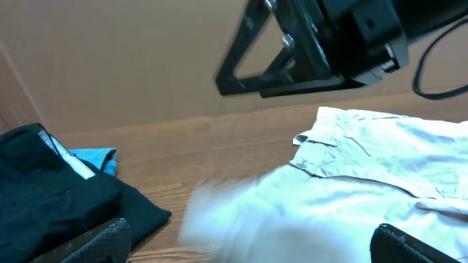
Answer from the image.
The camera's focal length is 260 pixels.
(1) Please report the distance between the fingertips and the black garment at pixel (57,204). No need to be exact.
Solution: 27 cm
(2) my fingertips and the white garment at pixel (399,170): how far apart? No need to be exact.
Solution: 32 cm
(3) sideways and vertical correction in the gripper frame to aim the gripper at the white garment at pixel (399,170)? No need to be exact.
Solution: right 20 cm; down 11 cm
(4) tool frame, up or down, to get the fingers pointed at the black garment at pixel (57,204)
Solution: down
